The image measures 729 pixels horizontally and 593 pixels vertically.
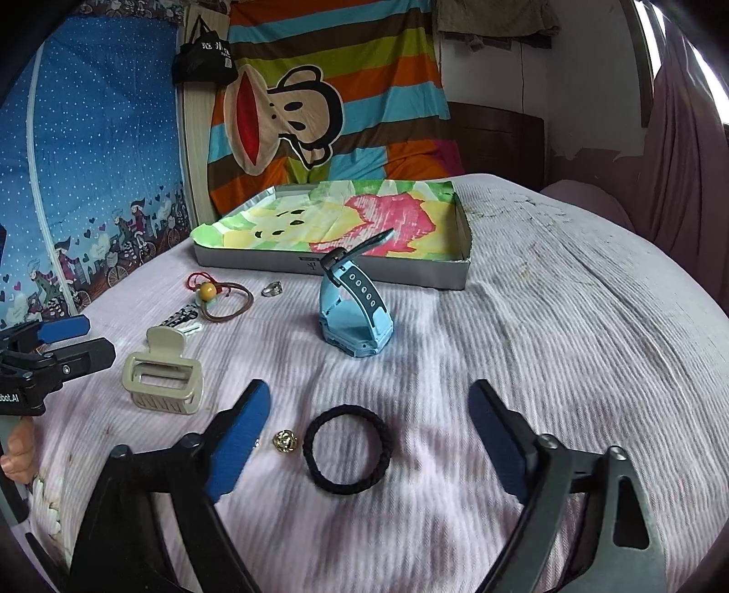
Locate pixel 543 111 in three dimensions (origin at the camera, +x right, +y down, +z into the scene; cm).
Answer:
(108.4, -120.1, 113.1)

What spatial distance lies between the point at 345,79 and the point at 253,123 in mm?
563

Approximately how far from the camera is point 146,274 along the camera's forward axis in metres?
0.278

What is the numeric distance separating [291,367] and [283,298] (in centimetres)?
8.3

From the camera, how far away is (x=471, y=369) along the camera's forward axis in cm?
16.9

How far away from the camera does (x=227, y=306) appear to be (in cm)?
24.6

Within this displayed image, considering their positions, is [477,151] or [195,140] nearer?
[195,140]

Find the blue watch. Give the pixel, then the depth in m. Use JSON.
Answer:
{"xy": [353, 319], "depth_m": 0.215}

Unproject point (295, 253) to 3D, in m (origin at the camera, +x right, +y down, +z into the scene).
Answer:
(-0.073, -0.056, 0.279)

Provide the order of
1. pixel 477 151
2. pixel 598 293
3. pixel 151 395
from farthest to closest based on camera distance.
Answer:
1. pixel 477 151
2. pixel 598 293
3. pixel 151 395

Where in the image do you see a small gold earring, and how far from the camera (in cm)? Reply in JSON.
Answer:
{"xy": [285, 441], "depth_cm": 15.3}

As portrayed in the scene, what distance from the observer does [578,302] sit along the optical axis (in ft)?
0.632

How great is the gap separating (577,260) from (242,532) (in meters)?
0.376

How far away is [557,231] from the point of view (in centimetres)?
30.8

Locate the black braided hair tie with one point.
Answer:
(348,449)

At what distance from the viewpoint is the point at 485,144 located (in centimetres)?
131.2

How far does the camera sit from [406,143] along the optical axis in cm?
121.5

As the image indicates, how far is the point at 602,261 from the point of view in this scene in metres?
0.229

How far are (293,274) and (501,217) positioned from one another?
0.305 metres

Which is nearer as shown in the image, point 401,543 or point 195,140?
point 401,543
